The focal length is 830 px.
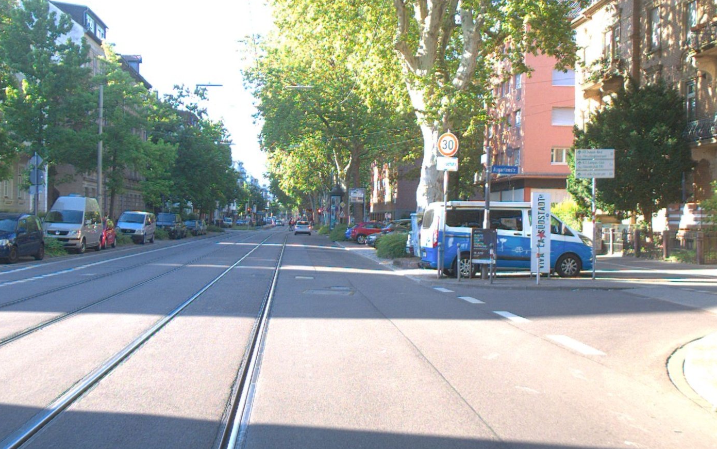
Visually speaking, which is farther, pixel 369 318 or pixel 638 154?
pixel 638 154

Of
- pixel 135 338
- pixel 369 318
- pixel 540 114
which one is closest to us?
pixel 135 338

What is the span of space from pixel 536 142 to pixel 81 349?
56425 millimetres

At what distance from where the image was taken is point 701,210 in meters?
32.4

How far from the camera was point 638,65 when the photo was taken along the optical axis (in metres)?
42.7

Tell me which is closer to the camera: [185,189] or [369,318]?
[369,318]

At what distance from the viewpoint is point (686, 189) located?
3501 centimetres

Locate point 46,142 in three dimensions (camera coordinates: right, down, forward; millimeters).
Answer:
(-12485, -3113, 32675)

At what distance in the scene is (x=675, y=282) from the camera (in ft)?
68.1

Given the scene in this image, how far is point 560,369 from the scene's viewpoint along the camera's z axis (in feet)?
28.4

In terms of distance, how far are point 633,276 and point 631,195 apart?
40.4 ft

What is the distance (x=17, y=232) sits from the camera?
27642mm

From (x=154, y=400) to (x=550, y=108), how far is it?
59230mm

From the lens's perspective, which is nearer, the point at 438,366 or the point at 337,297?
the point at 438,366

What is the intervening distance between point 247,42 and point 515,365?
6252 centimetres

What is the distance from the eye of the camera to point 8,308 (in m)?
13.7

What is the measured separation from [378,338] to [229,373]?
9.61 feet

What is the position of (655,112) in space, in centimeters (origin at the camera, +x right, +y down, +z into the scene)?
(1236, -444, 3533)

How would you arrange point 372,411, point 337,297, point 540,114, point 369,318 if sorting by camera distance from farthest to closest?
point 540,114
point 337,297
point 369,318
point 372,411

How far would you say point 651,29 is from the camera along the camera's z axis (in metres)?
41.7

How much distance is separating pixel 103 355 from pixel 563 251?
16.8m

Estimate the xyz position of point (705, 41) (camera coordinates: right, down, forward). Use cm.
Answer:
(1465, -737, 3599)

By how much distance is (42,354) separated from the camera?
9.03 meters
